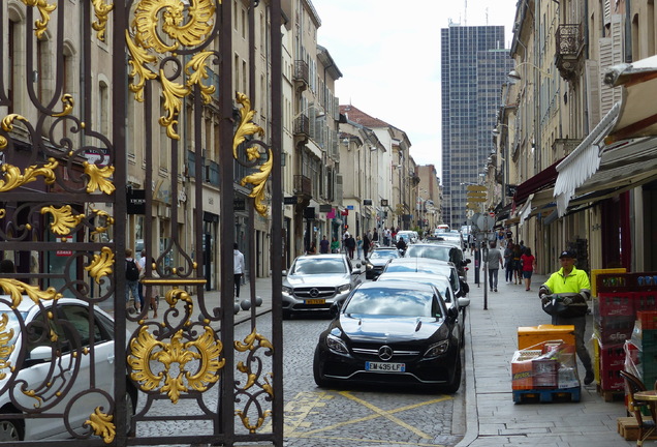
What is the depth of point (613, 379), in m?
12.625
